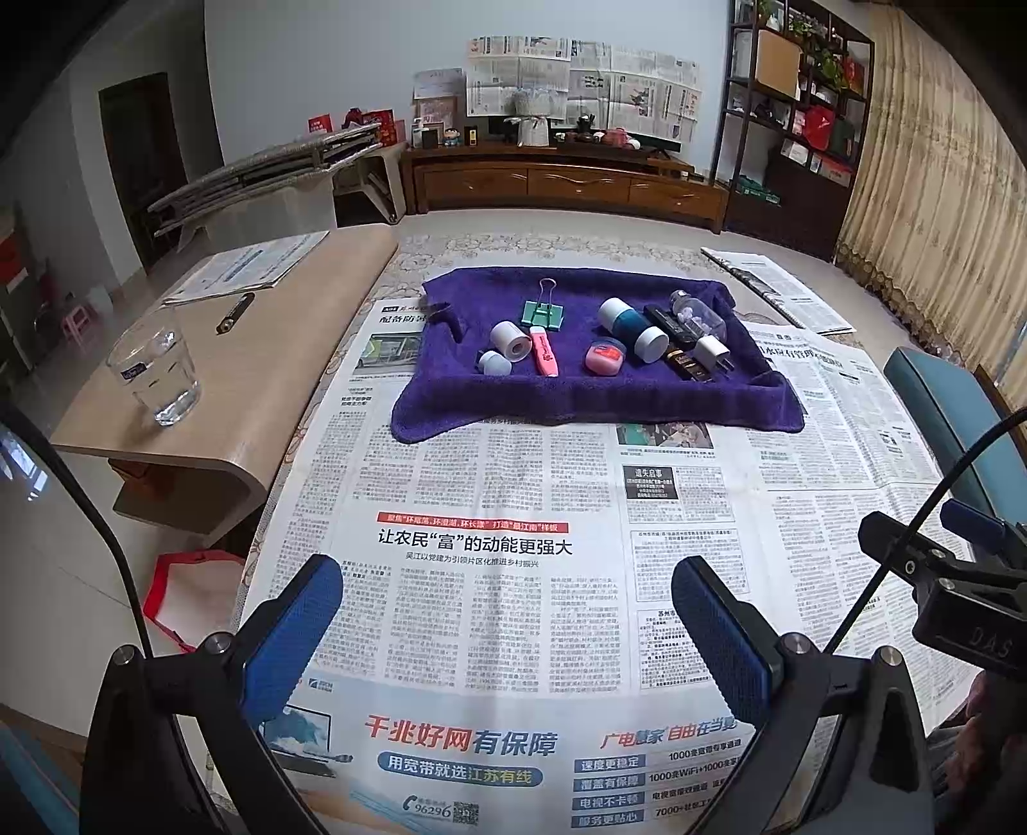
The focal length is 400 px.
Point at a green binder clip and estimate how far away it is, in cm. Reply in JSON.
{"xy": [543, 314], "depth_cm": 40.6}
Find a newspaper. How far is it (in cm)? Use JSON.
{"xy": [508, 670], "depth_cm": 20.7}
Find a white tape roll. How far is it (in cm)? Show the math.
Location: (508, 337)
Endpoints: (494, 326), (526, 356)
Span in the image = sqrt((526 - 494)^2 + (356 - 326)^2) = 44 px
True span ≈ 4.1 cm
Depth = focal length * true span / span in the image = 400 * 4.1 / 44 = 37.3 cm
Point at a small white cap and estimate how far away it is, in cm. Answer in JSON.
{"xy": [650, 343], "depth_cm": 35.1}
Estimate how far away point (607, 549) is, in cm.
25.7
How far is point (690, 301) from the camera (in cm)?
40.4
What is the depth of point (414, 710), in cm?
19.0
